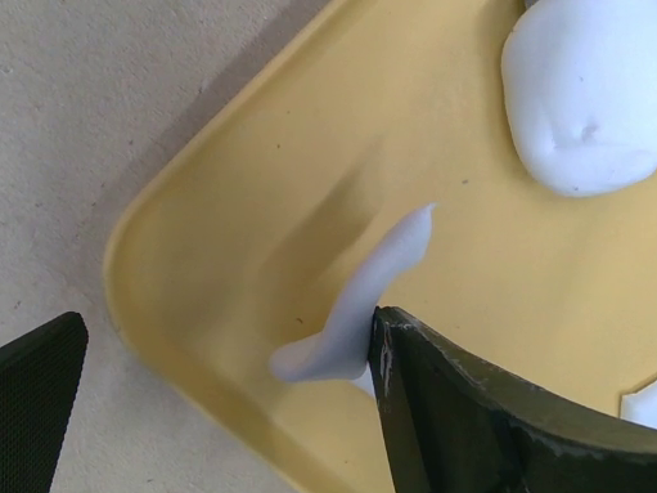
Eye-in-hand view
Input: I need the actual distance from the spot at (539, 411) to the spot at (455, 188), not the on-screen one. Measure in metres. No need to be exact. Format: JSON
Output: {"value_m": 0.09}
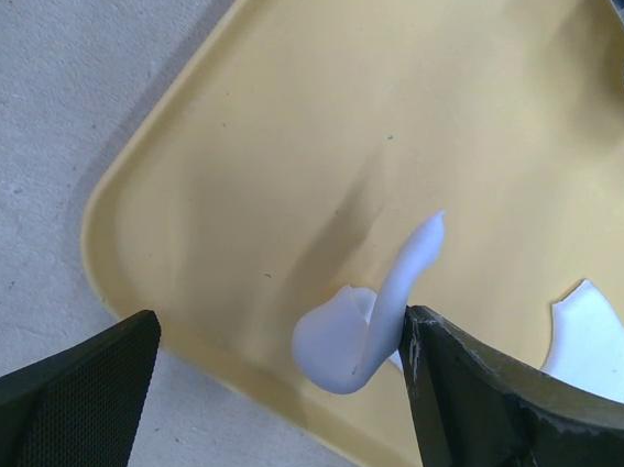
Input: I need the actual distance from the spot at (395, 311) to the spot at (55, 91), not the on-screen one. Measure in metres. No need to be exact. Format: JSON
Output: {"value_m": 0.12}
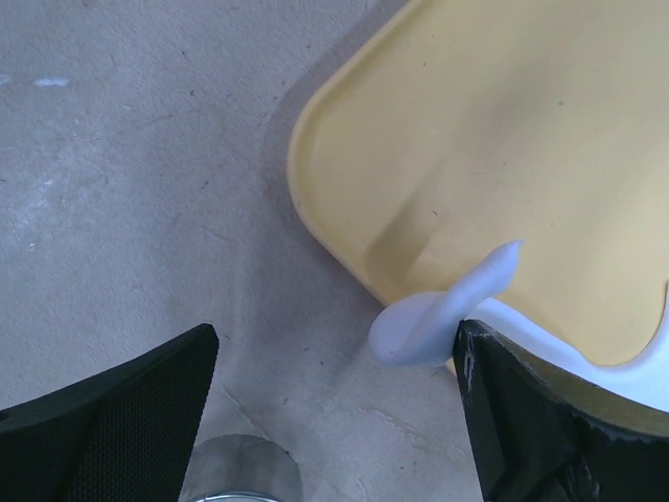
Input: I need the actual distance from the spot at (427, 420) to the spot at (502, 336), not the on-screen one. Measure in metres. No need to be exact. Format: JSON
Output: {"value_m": 0.08}
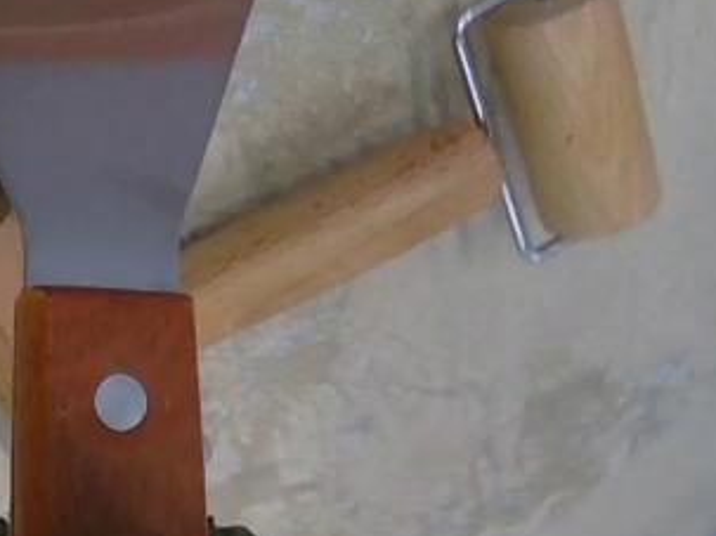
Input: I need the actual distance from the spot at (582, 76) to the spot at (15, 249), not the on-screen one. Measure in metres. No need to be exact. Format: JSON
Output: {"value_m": 0.14}
